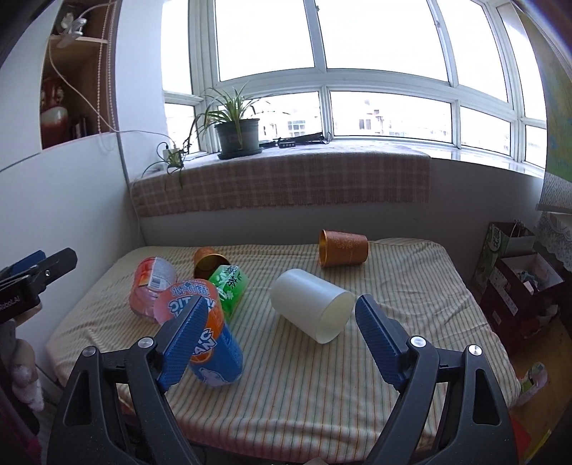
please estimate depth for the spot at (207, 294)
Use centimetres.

about 18.6 centimetres

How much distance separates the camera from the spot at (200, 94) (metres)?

about 1.063 metres

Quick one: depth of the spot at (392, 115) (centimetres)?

about 104.7 centimetres

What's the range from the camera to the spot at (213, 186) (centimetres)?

about 58.1 centimetres

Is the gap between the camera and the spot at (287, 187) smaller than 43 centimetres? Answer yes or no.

no

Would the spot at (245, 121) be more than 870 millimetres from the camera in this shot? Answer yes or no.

no

